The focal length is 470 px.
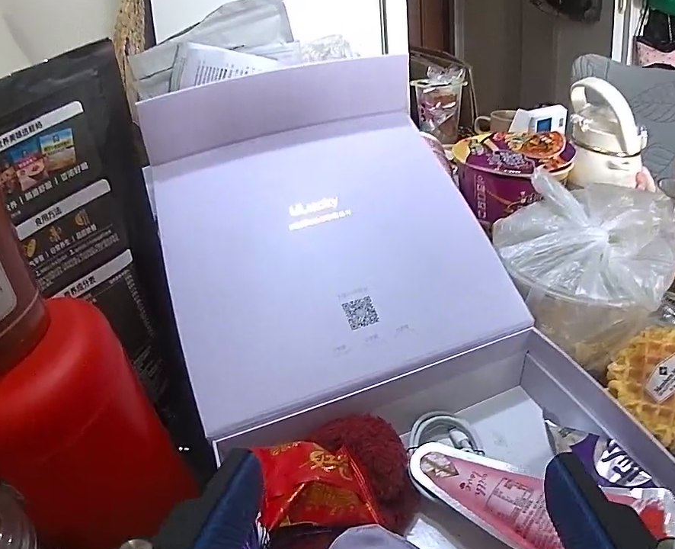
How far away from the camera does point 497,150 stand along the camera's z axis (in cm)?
47.6

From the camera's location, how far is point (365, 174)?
351 mm

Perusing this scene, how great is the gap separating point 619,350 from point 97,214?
35.5cm

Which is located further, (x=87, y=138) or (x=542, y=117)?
(x=542, y=117)

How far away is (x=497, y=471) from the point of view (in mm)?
227

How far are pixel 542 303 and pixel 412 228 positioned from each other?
104mm

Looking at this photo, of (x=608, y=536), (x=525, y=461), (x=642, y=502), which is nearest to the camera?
(x=608, y=536)

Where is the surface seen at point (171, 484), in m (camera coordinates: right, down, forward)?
(-0.096, 0.113, 0.231)

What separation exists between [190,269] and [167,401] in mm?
101

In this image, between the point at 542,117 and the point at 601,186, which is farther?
the point at 542,117

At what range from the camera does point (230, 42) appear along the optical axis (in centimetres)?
46.3

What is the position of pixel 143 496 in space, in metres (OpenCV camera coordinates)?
(-0.104, 0.109, 0.207)

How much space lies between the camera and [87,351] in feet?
0.607

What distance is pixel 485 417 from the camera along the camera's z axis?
0.983 ft

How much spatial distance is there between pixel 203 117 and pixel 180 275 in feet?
0.423

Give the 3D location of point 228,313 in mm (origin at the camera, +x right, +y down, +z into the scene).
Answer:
(-68, 23, 285)

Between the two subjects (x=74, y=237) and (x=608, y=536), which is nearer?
(x=608, y=536)

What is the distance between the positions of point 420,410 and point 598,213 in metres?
0.204

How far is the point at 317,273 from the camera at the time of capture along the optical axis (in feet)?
0.993

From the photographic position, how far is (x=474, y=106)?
751 millimetres

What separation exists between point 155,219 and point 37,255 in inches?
3.94

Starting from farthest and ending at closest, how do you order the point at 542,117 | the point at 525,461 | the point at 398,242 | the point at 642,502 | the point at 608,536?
the point at 542,117, the point at 398,242, the point at 525,461, the point at 642,502, the point at 608,536

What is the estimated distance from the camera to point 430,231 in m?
0.325
